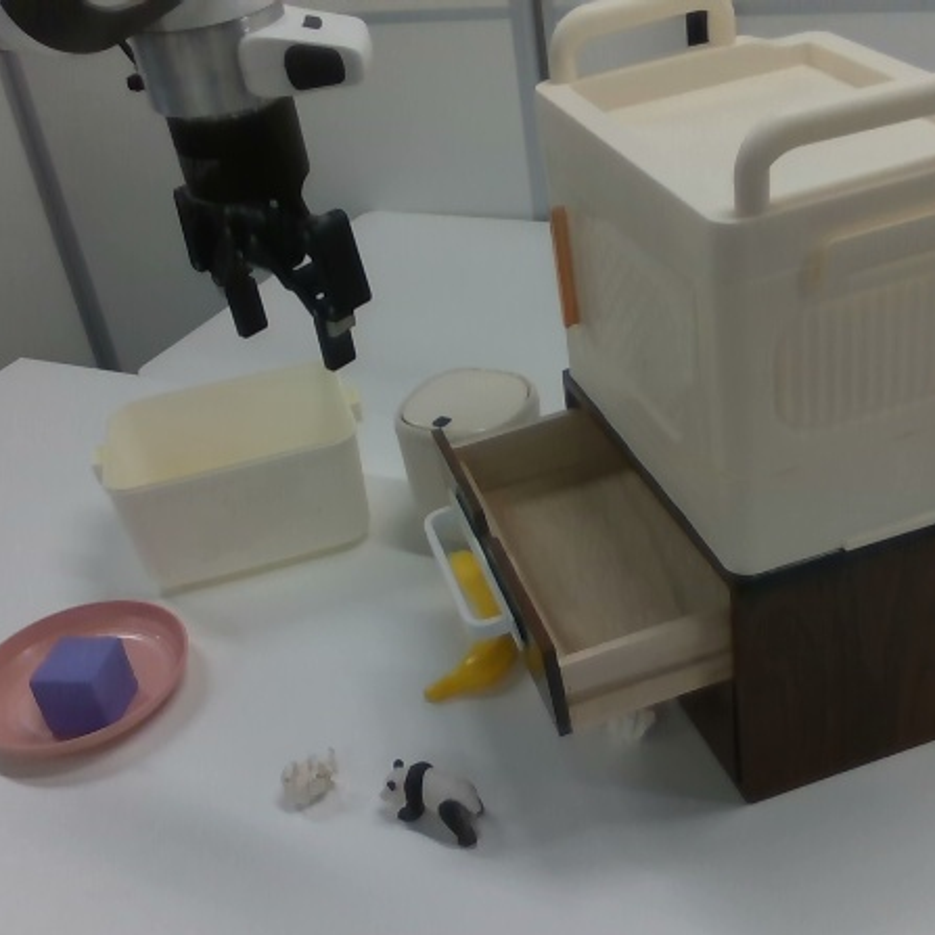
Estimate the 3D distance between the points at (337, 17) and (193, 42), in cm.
9.3
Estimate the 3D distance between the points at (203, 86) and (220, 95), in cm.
1.0
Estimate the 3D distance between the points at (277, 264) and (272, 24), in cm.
13.9
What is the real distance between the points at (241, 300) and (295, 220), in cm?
11.3
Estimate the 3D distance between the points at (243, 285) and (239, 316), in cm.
2.1
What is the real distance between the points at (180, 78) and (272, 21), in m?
0.06
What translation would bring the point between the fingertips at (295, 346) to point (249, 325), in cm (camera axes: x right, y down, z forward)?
-3.5, -1.7, 2.1
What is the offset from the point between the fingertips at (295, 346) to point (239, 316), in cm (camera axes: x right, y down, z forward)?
-4.0, -2.1, 1.2
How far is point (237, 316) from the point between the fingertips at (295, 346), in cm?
4.7
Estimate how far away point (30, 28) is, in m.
0.61
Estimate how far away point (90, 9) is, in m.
0.61
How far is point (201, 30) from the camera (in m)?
0.68
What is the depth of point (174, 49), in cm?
68.6
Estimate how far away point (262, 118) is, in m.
0.73
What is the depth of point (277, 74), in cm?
70.3
